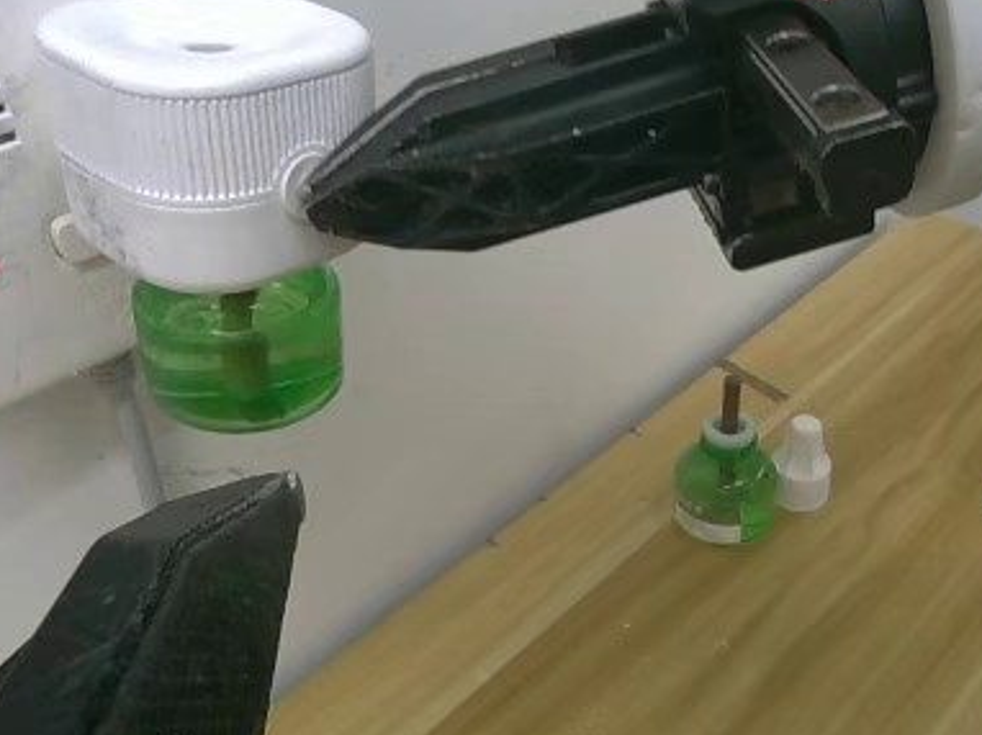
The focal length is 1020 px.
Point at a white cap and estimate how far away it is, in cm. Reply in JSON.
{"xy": [798, 469], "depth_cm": 43.8}
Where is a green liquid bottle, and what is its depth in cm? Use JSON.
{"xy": [237, 348], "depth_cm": 19.4}
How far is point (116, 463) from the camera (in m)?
0.274
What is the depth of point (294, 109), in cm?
16.7
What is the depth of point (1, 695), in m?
0.063
